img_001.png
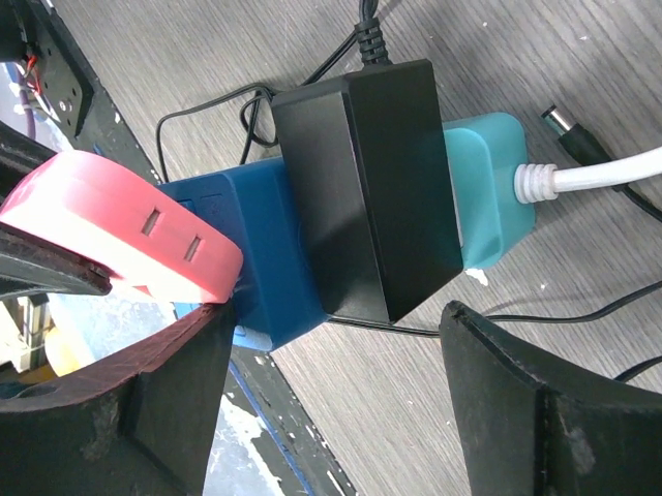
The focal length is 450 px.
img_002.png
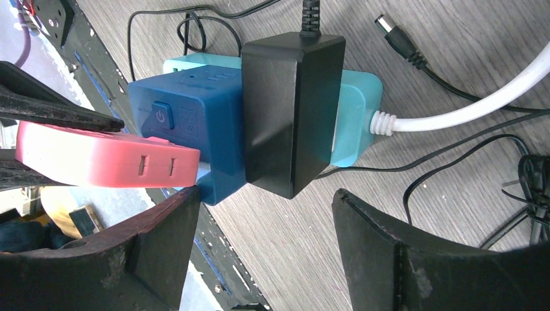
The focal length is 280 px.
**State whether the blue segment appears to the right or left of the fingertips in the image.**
left

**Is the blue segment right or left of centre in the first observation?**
right

